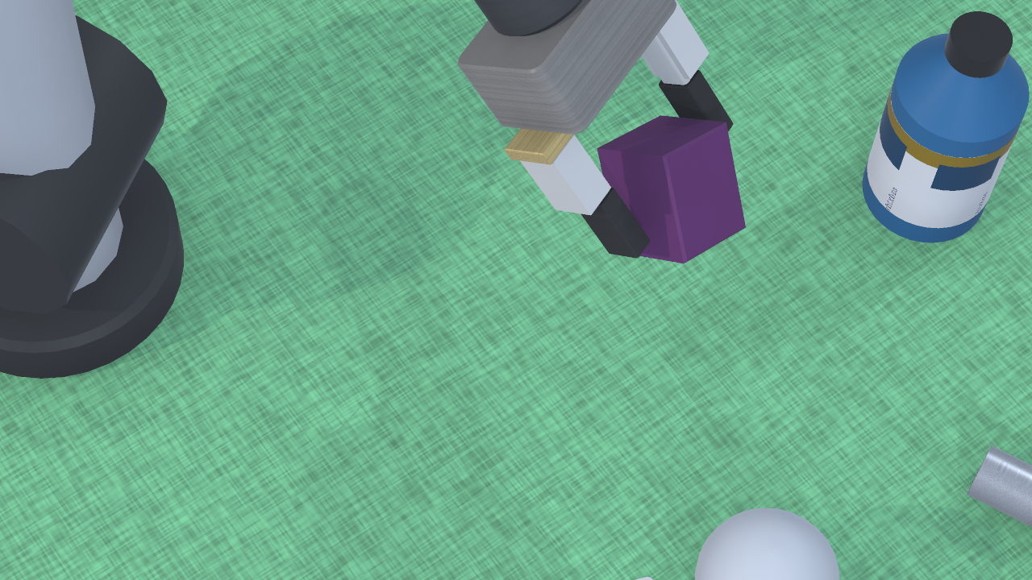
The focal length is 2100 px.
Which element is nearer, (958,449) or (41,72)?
(41,72)

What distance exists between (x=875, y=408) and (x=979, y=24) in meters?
0.20

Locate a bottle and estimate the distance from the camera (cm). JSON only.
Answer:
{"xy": [946, 130], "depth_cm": 102.3}

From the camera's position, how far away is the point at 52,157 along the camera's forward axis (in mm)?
938

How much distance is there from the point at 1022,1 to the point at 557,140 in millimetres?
516

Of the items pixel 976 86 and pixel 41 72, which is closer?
pixel 41 72

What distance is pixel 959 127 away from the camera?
1.02 meters

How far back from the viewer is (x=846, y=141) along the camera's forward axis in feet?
3.73

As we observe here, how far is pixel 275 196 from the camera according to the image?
110.8 cm

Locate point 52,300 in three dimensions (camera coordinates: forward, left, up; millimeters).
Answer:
(981, 216, -5)

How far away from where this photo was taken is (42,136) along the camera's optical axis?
921mm

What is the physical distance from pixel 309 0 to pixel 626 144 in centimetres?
40.6

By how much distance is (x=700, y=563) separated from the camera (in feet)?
3.17

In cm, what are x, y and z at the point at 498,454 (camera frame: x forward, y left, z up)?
(103.7, 0.9, -8.1)

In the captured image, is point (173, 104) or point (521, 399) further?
point (173, 104)

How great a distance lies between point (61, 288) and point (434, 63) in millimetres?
278

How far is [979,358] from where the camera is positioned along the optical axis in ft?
3.52

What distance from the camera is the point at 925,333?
3.540ft
